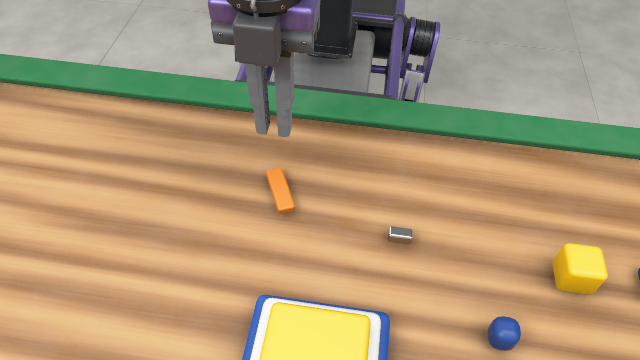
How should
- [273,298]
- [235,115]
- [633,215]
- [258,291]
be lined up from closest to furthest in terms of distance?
[273,298]
[258,291]
[633,215]
[235,115]

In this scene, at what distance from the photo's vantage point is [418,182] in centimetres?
61.0

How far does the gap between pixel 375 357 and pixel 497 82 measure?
164.2 cm

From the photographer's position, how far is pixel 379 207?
23.06 inches

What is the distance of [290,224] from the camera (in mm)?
568

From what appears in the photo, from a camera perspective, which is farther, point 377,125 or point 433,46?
point 433,46

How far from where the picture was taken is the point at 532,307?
51.1 cm

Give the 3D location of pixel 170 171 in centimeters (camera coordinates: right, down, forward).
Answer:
(-17.9, -1.0, 61.3)

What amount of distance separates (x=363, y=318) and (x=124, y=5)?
2081 mm

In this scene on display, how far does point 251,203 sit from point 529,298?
312 millimetres

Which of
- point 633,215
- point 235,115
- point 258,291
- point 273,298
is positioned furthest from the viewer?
point 235,115

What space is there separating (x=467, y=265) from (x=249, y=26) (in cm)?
33.5

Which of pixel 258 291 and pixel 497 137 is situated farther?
pixel 497 137

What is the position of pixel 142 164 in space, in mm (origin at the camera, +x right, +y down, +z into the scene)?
(-215, -19, 619)

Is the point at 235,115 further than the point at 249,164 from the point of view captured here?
Yes

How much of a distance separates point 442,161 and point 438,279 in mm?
166

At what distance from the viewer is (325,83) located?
1057 mm

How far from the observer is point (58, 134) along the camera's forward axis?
0.65 metres

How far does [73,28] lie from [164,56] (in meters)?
0.43

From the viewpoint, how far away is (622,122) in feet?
5.77

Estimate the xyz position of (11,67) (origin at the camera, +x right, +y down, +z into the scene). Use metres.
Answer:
(-0.428, -0.156, 0.709)

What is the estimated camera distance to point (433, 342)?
486 mm

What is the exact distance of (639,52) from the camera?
6.612 ft
